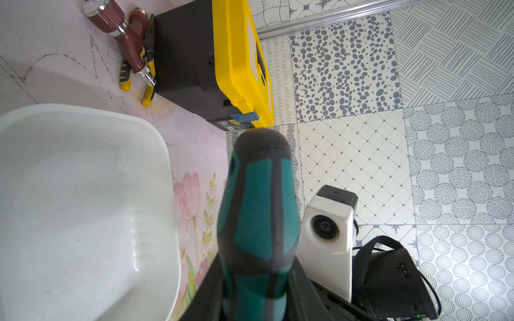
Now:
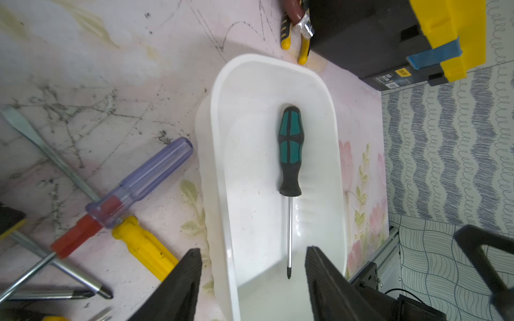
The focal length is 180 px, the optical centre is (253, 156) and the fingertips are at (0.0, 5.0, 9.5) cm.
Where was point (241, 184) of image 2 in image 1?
[45, 237]
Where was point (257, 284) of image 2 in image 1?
out of view
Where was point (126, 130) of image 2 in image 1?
out of view
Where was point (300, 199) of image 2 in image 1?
[137, 233]
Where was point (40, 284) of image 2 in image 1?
out of view
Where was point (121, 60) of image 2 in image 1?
out of view
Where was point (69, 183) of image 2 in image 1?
out of view
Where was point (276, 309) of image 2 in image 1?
out of view
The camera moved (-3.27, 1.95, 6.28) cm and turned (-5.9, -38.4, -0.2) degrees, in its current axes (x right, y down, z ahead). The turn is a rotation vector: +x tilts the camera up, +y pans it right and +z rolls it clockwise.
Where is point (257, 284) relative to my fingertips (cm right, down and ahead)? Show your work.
Same point in image 1: out of view, so can't triangulate
Depth ≈ 21.6 cm
Right of the camera ≈ 0.5 cm
Down from the camera ≈ 14.4 cm
From the fingertips = (right, down, depth) - fingertips = (0.5, 14.4, 21.6) - (0.0, 5.0, 9.5) = (0.5, 9.4, 12.1) cm
Between the fingers? no
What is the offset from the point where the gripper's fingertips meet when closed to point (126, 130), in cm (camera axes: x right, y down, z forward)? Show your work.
Same point in image 1: out of view, so can't triangulate
Depth ≈ 14.6 cm
Right of the camera ≈ -10.3 cm
Down from the camera ≈ -1.9 cm
From the fingertips = (right, down, depth) - fingertips = (-10.3, -1.9, 14.6) - (0.0, 5.0, 9.5) = (-10.3, -6.9, 5.1) cm
Between the fingers? no
